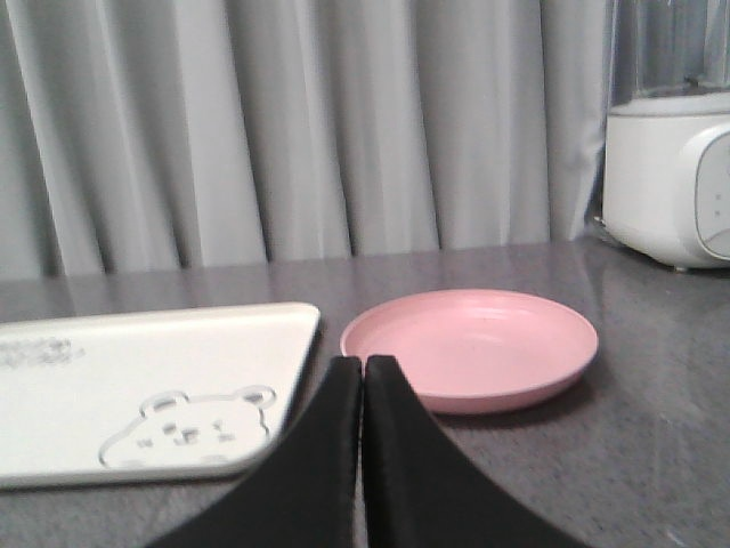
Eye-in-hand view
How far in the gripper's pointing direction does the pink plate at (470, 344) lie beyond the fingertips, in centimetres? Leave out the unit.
32.4
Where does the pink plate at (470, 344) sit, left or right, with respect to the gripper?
right
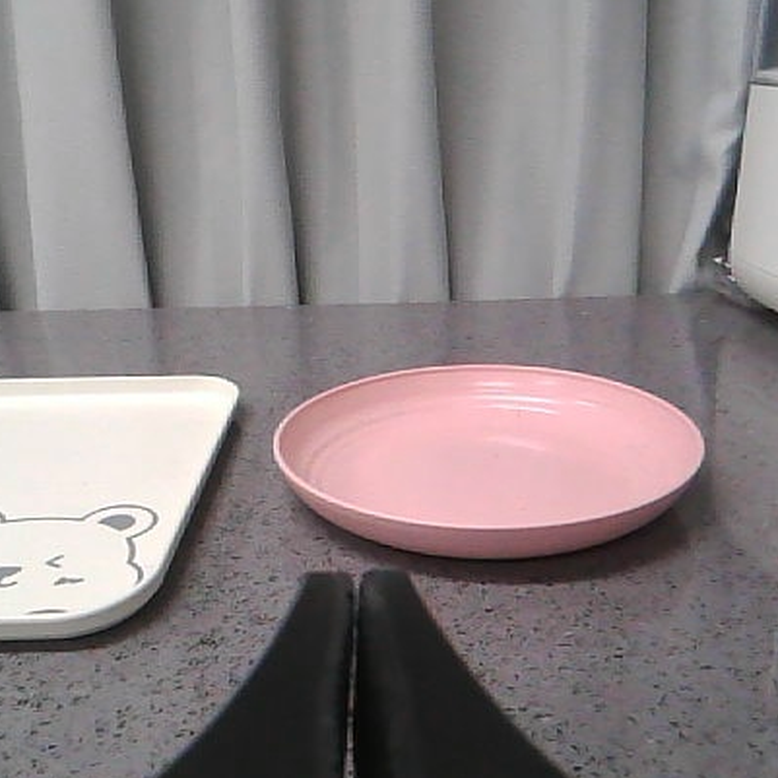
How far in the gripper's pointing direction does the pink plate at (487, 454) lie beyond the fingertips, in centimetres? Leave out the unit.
34.2
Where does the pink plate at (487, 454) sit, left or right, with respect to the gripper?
right
